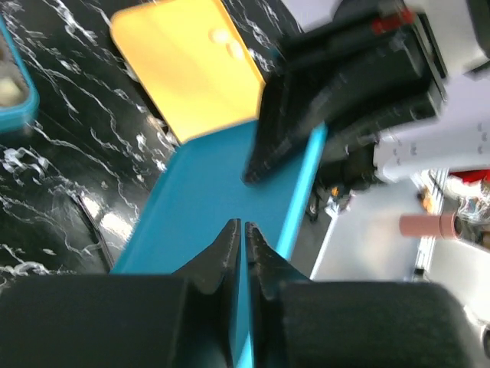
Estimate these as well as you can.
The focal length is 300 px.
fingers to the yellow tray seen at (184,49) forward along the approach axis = 0.40 metres
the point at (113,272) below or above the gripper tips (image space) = below
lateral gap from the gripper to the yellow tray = 0.10 metres left
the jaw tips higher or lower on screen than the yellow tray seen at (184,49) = lower
